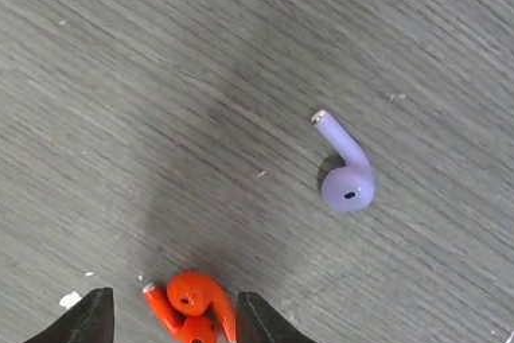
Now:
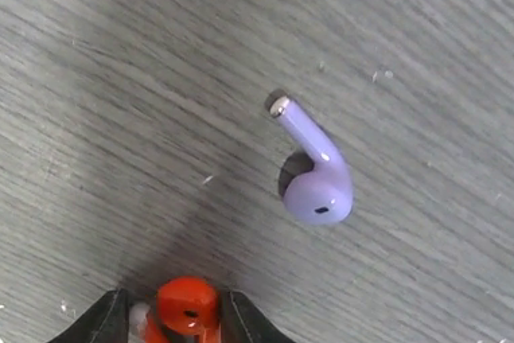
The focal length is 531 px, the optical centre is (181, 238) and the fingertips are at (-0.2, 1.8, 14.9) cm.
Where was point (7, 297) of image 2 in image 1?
[96, 266]
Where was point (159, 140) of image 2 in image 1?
[226, 141]
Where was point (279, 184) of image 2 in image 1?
[317, 180]
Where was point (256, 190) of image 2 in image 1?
[299, 184]
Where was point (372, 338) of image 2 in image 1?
[396, 321]
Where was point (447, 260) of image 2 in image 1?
[458, 252]
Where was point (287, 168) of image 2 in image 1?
[323, 167]
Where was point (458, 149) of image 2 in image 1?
[461, 157]
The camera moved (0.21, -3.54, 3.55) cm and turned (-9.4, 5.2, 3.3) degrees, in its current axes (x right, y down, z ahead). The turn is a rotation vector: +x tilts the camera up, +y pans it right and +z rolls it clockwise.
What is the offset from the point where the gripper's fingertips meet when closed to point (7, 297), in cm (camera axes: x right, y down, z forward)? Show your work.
In image 1: (96, 266)
Lens distortion: small
Corrected for the turn = (96, 266) rotated by (9.4, -5.2, -3.3) degrees = (44, 185)
Parallax in y = 185 − 297 = -112 px
Pixels from centre = 185 − 238 = -53 px
Depth = (focal length × move down − pixels from centre × move ahead) ÷ parallax = (531 × (-3.54) − (-53) × 3.55) ÷ (-112) = (-1879.74 − (-188.15)) ÷ (-112) = -1691.59 ÷ (-112) = 15.1 cm
Right of the camera = (x − centre x) × depth ÷ focal length = (7 − 181) × 15.1 ÷ 531 = -4.9 cm
Down from the camera = (y − centre y) × depth ÷ focal length = (297 − 238) × 15.1 ÷ 531 = 1.7 cm
From the fingertips = (right, down, depth) − fingertips = (-4.9, 1.7, 15.1) − (-0.2, 1.8, 14.9) = (-4.7, -0.1, 0.2) cm
Between the fingers? maybe
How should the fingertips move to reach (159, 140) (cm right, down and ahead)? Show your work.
In image 1: (226, 141)
Lens distortion: small
Corrected for the turn = (226, 141) rotated by (9.4, -5.2, -3.3) degrees = (170, 47)
Parallax in y = 47 − 140 = -93 px
Pixels from centre = 47 − 238 = -191 px
Depth = (focal length × move down − pixels from centre × move ahead) ÷ parallax = (531 × (-3.54) − (-191) × 3.55) ÷ (-93) = (-1879.74 − (-678.05)) ÷ (-93) = -1201.69 ÷ (-93) = 12.9 cm
Right of the camera = (x − centre x) × depth ÷ focal length = (159 − 181) × 12.9 ÷ 531 = -0.5 cm
Down from the camera = (y − centre y) × depth ÷ focal length = (140 − 238) × 12.9 ÷ 531 = -2.4 cm
From the fingertips = (right, down, depth) − fingertips = (-0.5, -2.4, 12.9) − (-0.2, 1.8, 14.9) = (-0.3, -4.2, -2.0) cm
Between the fingers? no
